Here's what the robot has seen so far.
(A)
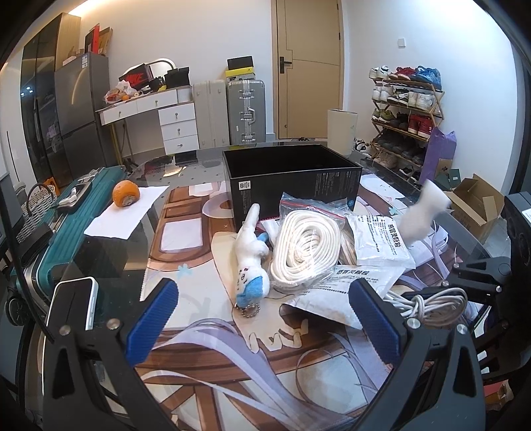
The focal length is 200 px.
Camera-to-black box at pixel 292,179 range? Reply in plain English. 23.2 cm, roughly.
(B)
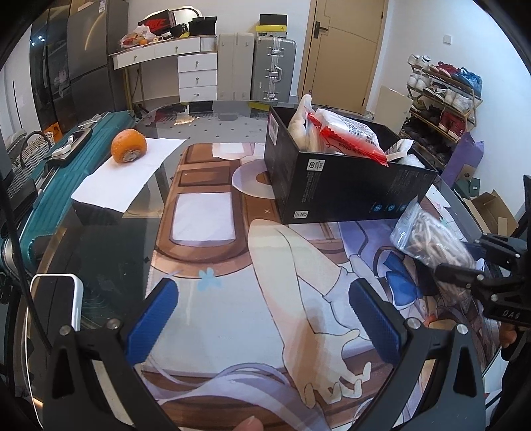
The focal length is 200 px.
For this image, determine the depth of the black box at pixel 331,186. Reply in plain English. Looks like 15.8 cm.
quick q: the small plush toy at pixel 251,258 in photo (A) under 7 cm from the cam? nope
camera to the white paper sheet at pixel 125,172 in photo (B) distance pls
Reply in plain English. The depth is 22.5 cm.
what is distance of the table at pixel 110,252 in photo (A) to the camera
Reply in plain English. Maybe 22.4 cm.
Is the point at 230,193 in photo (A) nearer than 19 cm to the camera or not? nope
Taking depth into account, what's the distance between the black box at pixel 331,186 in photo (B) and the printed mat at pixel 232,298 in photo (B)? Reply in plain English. Just about 11.6 cm.
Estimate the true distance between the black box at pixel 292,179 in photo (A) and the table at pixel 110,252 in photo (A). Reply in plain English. My estimate is 26.6 cm.
